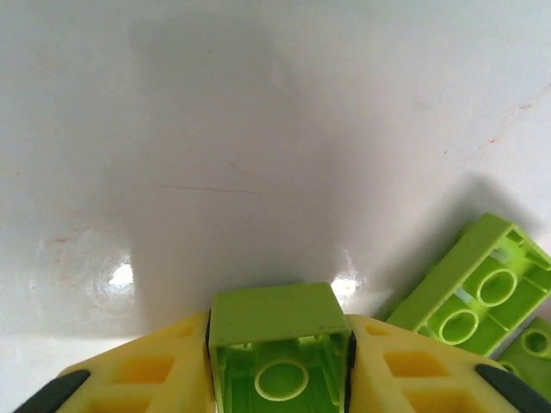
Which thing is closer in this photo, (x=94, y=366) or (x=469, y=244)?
(x=94, y=366)

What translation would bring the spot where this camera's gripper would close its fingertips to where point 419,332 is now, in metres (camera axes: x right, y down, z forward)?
(0.042, 0.003, 0.008)

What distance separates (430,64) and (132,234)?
8.5 centimetres

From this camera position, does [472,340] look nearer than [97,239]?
No

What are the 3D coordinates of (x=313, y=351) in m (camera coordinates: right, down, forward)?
(0.009, 0.035, 0.081)

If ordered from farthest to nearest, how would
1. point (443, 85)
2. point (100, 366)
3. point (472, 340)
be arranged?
point (472, 340), point (443, 85), point (100, 366)

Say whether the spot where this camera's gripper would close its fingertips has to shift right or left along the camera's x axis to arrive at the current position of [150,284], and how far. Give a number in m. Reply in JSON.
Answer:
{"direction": "left", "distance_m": 0.035}

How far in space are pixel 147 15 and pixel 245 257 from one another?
6.1cm

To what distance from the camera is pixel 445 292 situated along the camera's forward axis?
0.307 feet

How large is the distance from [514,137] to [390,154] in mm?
38

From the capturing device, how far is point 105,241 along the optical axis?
83mm

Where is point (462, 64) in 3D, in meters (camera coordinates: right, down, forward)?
(0.047, -0.035, 0.084)

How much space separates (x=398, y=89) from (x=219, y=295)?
0.230 feet

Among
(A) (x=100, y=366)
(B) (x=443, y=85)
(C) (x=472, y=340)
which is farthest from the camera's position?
(C) (x=472, y=340)

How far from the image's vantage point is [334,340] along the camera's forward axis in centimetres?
7.7

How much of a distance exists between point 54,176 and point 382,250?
8.7 centimetres

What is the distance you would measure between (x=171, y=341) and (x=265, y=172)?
1.76 inches

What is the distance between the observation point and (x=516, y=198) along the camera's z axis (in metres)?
0.102

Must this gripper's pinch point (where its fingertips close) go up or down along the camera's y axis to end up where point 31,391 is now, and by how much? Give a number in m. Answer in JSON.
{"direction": "down", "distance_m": 0.018}

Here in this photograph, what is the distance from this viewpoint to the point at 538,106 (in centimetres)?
9.2

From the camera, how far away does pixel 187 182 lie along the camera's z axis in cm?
8.2

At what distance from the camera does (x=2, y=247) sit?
79mm

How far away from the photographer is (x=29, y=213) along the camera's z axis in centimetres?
7.7

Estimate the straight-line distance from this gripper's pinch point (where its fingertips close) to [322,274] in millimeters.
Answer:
20

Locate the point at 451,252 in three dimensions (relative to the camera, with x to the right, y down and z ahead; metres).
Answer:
(0.051, 0.014, 0.098)

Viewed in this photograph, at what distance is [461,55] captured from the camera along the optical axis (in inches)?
3.28
